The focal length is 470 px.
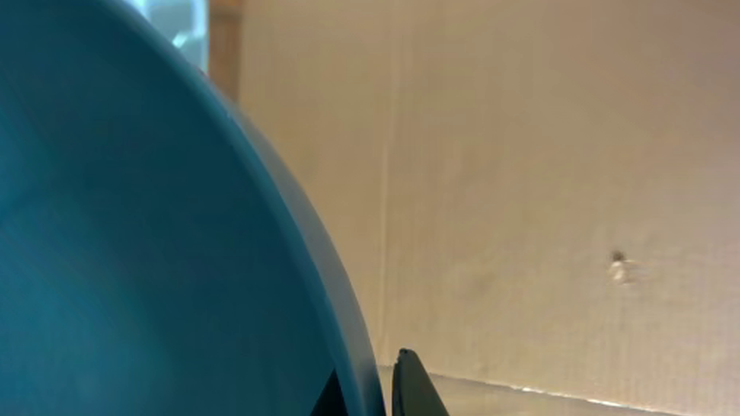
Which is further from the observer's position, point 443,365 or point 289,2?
point 289,2

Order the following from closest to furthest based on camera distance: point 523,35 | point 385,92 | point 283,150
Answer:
1. point 523,35
2. point 385,92
3. point 283,150

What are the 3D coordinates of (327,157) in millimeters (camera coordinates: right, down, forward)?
(-42, -49, 462)

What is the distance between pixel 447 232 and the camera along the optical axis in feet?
1.367

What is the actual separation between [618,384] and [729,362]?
0.249 feet

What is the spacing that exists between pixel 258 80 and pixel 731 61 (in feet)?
1.335

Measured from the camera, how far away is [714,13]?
0.344 m

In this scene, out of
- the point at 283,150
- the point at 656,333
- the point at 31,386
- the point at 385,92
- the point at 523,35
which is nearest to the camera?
the point at 31,386

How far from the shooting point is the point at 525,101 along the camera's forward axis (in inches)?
15.47

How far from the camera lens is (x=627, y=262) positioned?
36.3cm

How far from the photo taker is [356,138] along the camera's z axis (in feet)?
1.479

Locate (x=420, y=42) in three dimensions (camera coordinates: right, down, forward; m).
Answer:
(0.045, -0.148, 0.428)

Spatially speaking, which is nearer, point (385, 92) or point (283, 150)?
point (385, 92)

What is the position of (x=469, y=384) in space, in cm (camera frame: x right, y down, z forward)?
(8.7, 15.4, 40.8)

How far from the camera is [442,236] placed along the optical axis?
41.8 cm

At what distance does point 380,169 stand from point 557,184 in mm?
153

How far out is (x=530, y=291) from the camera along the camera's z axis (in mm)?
389

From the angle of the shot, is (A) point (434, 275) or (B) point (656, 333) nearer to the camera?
(B) point (656, 333)

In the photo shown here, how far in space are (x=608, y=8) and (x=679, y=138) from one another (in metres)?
0.116

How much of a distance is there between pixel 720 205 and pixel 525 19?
0.206 m

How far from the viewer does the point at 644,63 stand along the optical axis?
0.360 meters

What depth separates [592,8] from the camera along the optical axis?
1.229ft

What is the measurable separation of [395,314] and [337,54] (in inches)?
10.00
